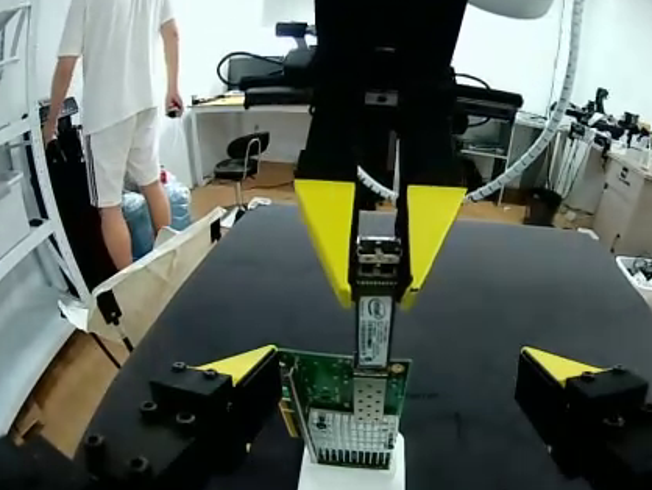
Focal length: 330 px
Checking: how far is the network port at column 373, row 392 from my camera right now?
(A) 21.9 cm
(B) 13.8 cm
(B) 13.8 cm

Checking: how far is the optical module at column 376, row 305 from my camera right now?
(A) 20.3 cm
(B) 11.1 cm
(B) 11.1 cm

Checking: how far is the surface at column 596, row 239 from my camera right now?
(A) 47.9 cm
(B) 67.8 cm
(A) 47.9 cm

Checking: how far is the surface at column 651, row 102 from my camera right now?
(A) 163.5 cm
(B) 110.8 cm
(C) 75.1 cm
(A) 163.5 cm

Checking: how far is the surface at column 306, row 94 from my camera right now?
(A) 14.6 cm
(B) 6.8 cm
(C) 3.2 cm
(A) 14.6 cm

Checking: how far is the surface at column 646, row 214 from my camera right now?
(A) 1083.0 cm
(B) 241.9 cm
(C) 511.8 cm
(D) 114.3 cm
(D) 114.3 cm

